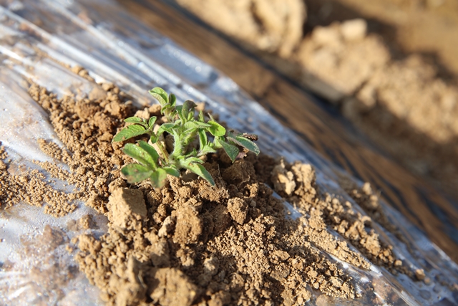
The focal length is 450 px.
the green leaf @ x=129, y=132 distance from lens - 31.5 centimeters
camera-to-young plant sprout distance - 32.5 centimeters
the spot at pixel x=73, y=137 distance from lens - 34.7 centimeters
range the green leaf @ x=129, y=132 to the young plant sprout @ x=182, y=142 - 3.7 centimeters
